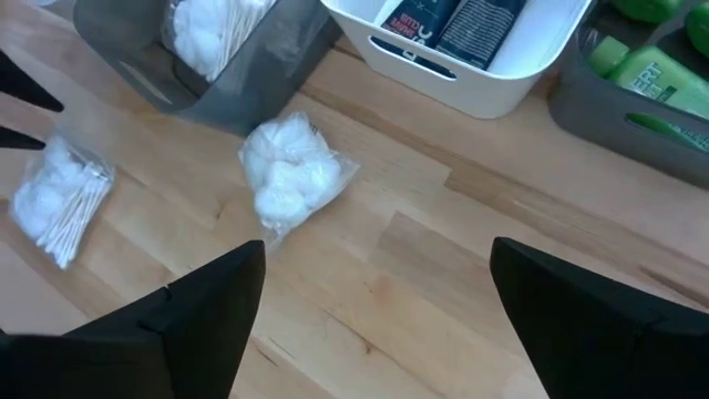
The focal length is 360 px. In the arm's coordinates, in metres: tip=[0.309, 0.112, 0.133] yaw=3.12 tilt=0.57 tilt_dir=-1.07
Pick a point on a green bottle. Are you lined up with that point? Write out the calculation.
Green bottle: at (644, 71)
Going straight down, the gripper lands at: (434, 252)
Error right in the picture ≈ 0.120 m
Error up in the picture ≈ 0.102 m
Picture right, in the arm's axes = (cos(yaw), sin(yaw)) = (cos(3.12), sin(3.12)) = (-1.000, 0.022)
Picture up, in the arm's axes = (-sin(yaw), cos(yaw)) = (-0.022, -1.000)
Move = error right × picture right + error up × picture up = 0.120 × (-1.000, 0.022) + 0.102 × (-0.022, -1.000) = (-0.122, -0.099) m
Target = tip + move = (0.309, 0.112) + (-0.122, -0.099) = (0.187, 0.013) m
Length of the move = √((-0.122)² + (-0.099)²) = 0.157 m
Lined up (within 0.02 m)? 0.157 ≥ 0.02, so no
